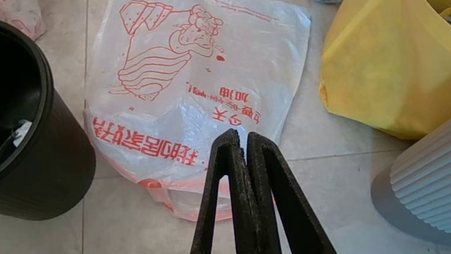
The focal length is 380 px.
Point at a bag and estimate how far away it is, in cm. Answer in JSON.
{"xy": [193, 75], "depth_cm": 59.6}
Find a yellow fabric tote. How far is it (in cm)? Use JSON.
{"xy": [407, 67], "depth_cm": 51.4}
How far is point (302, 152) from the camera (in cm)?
67.1
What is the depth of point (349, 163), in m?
0.666
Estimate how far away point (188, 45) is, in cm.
63.9
